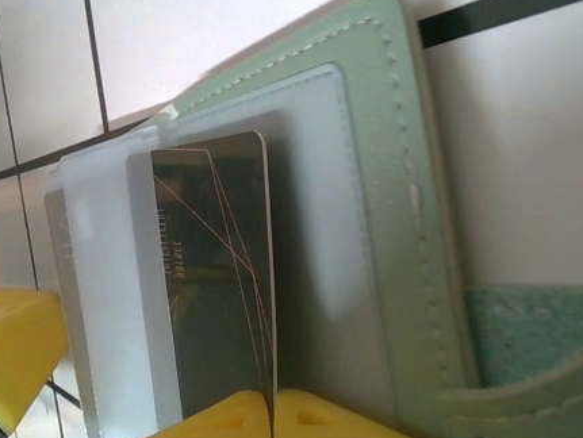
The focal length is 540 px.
> Say which is nearer to the lens: the spot at pixel column 148, row 273 or the spot at pixel column 306, row 431.
The spot at pixel column 306, row 431 is the nearer one.
> Which of these two is further from the camera: the spot at pixel column 498, row 318, the spot at pixel column 286, row 373?
The spot at pixel column 286, row 373 lies farther out.
> What is the depth value of the spot at pixel column 310, row 276?
Looks like 3.5 inches.
> Is the spot at pixel column 552, row 161 less than 1.1 inches away from where the picture was taken?
no
> Looking at this photo, what's the depth of the spot at pixel column 422, row 160?
2.8 inches.
> what's the real distance the spot at pixel column 310, row 276 to the spot at pixel column 552, row 161
roughly 1.6 inches
